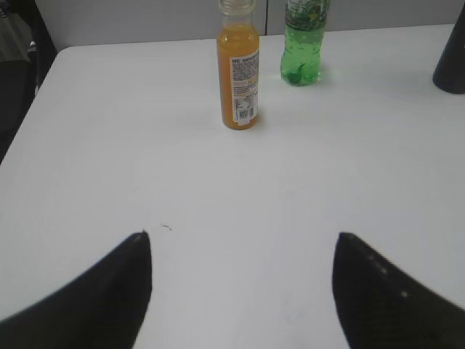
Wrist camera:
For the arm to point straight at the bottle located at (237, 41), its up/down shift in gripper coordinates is 6.0 cm up.
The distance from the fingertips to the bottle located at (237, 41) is 33.8 cm.
